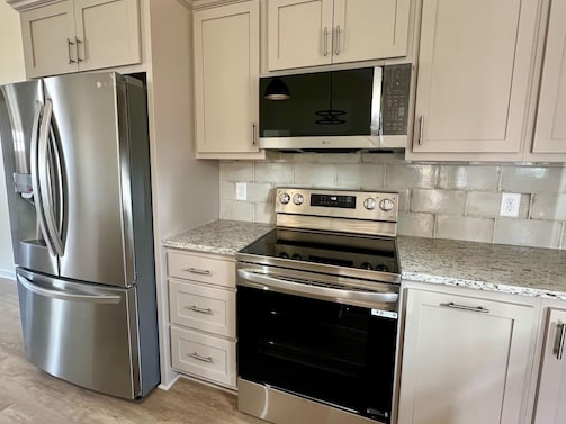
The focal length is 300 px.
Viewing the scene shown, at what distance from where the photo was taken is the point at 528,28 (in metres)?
1.29

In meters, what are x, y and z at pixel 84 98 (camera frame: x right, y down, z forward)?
(-0.98, -0.56, 1.44)

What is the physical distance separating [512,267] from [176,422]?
1872mm

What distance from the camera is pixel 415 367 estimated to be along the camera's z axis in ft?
4.57

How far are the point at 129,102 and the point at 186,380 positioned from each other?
172 cm

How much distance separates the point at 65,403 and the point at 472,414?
2.14 m

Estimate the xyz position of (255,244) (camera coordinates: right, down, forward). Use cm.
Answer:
(-15, 18, 170)

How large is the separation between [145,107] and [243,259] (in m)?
0.98

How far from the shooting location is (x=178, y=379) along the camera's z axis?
6.51 ft

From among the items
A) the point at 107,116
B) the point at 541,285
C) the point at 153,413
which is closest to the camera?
the point at 541,285

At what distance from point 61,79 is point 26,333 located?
159 cm

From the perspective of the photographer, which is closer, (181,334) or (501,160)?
(501,160)

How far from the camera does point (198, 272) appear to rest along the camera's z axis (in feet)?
5.67

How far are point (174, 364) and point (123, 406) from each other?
1.08ft

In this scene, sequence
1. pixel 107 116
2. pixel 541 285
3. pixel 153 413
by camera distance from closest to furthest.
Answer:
pixel 541 285, pixel 107 116, pixel 153 413

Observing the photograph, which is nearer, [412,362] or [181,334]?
[412,362]

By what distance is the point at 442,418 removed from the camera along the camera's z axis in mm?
1398

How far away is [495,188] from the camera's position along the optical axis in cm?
170

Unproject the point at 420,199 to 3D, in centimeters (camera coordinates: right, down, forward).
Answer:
(84, -8, 184)

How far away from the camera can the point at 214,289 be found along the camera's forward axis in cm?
171

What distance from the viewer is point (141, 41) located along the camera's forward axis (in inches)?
61.1

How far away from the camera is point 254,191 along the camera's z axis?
2.22 metres

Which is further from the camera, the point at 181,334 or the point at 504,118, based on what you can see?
the point at 181,334
